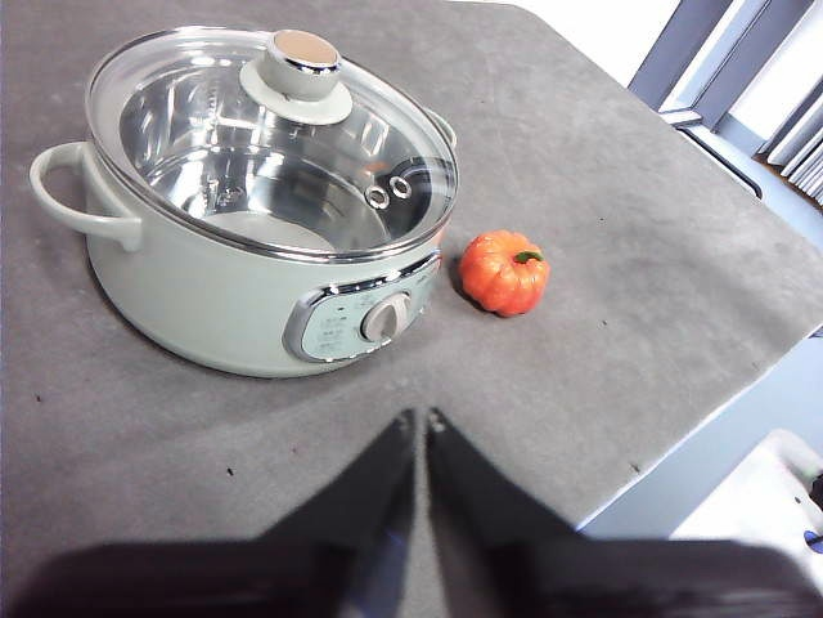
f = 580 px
- Along the tool's up/down axis, how far is the lid from the gripper's pointing line (millimetres)?
- 5 millimeters up.
- Measure the gap from the fingertips to the knob located at x=387, y=318. Measure in millimetres.
- 249 millimeters.
- How distant is the short green stem from the gripper fingertips (millimetres)?
- 402 millimeters.
- What is the remaining forward travel for the fingers to reach the lid (millimetres)?
- 379 millimeters.
- With respect to the gripper, is the lid located on the left or on the right?
- Left.
